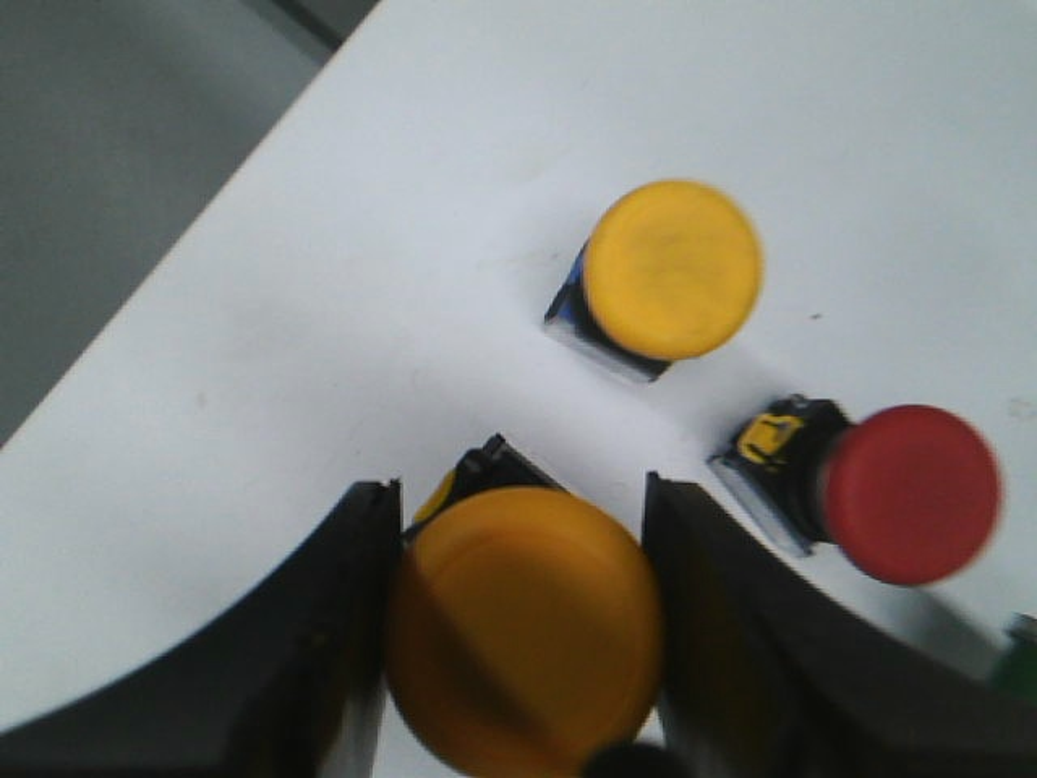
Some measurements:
### If I poke the right side of the yellow button @ (x=674, y=260), as seen in the image, does it move closer to the red button @ (x=913, y=490)?
no

### Does dragging the red button @ (x=913, y=490) rightward take it away from the middle of the image?
yes

### In a y-up frame laid over the photo, is the y component of the offset vector from the yellow button @ (x=674, y=260) toward the red button @ (x=913, y=490) positive or negative?
negative

